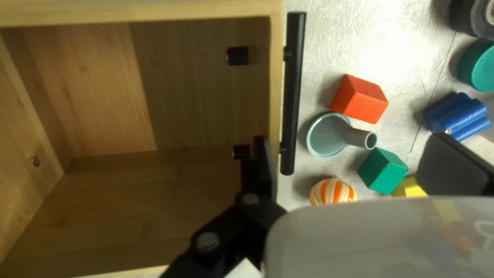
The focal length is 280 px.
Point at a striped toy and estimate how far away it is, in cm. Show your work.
Pixel: (332, 191)
Edges: (310, 192), (352, 188)
Span in the image = sqrt((352 - 310)^2 + (192 - 188)^2) = 42 px
True span ≈ 4.7 cm
Distance from the camera = focal length * true span / span in the image = 280 * 4.7 / 42 = 31.3 cm
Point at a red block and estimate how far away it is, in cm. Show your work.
Pixel: (359, 101)
Edges: (337, 91), (385, 108)
Span in the image = sqrt((385 - 337)^2 + (108 - 91)^2) = 51 px
True span ≈ 4.8 cm
Distance from the camera = focal length * true span / span in the image = 280 * 4.8 / 51 = 26.4 cm
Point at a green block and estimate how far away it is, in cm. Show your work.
Pixel: (383, 169)
Edges: (367, 187), (395, 154)
Span in the image = sqrt((395 - 367)^2 + (187 - 154)^2) = 43 px
True span ≈ 5.1 cm
Distance from the camera = focal length * true span / span in the image = 280 * 5.1 / 43 = 33.2 cm
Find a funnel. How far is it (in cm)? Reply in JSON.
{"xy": [332, 134], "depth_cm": 29.4}
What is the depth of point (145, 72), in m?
0.241
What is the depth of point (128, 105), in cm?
25.6
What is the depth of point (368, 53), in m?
0.269
